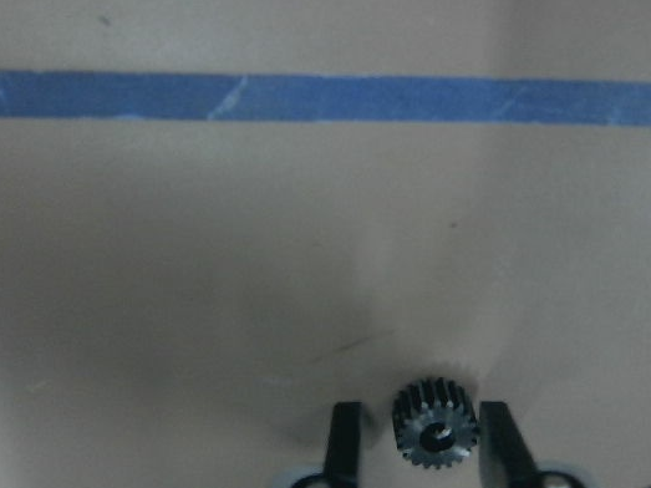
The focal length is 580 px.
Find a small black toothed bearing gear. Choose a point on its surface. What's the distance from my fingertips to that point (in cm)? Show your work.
Where the fingertips would meet: pixel (420, 437), depth ≈ 16.0 cm
Small black toothed bearing gear: pixel (435, 420), depth ≈ 14.7 cm
Forward = object depth - fingertip depth = 14.7 - 16.0 = -1.3 cm
Right of the fingertips ≈ 0.3 cm
Down from the fingertips ≈ -0.9 cm
Distance = √(forward² + right² + down²) = √((-1.3)² + 0.3² + (-0.9)²) = 1.6 cm
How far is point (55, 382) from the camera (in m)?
0.147
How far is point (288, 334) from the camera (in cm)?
14.7
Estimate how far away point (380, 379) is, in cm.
15.3
